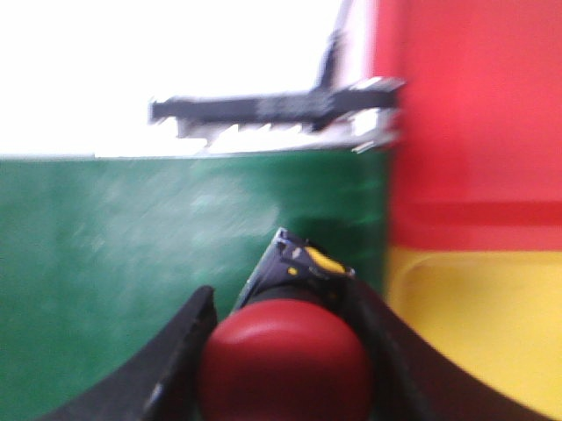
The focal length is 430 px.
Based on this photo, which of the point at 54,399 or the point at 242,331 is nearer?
the point at 242,331

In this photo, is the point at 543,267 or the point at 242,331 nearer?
the point at 242,331

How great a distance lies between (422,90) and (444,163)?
4.4cm

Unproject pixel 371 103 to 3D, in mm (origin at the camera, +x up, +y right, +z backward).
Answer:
(41, 39, -183)

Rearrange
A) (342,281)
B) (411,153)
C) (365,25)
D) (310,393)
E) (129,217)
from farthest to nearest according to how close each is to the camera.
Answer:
(411,153) → (365,25) → (129,217) → (342,281) → (310,393)

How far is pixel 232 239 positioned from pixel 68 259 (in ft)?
0.23

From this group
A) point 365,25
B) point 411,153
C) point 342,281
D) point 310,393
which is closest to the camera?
point 310,393

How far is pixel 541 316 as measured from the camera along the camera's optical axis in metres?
0.26

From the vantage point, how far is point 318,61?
0.825 ft

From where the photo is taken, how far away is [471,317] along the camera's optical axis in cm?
25.8

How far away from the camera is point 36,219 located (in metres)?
0.19

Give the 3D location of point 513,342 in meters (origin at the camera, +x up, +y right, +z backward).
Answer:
(-0.084, 0.139, -0.259)

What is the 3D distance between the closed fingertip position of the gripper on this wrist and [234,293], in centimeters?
7.6

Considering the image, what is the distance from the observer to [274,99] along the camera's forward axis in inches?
7.53

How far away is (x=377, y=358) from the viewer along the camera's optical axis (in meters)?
0.09

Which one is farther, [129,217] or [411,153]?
[411,153]

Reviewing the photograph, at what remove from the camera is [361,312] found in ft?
0.32

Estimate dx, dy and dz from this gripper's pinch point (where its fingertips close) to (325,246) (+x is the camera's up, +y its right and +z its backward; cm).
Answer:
(1.2, 1.7, -7.0)

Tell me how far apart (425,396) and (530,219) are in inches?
7.87

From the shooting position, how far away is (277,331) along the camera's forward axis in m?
0.08

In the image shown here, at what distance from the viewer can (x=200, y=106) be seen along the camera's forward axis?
0.20 meters

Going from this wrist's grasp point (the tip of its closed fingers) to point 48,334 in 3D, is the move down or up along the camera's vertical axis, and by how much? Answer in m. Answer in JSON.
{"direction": "down", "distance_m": 0.026}

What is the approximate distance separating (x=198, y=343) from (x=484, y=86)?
0.23m

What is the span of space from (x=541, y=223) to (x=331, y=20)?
0.519 ft

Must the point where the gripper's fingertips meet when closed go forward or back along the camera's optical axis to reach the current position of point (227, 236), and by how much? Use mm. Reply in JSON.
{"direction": "forward", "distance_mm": 70}

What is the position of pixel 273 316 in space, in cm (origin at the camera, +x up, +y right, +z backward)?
(-2.4, -0.1, -8.9)

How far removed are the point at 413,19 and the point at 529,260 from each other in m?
0.15
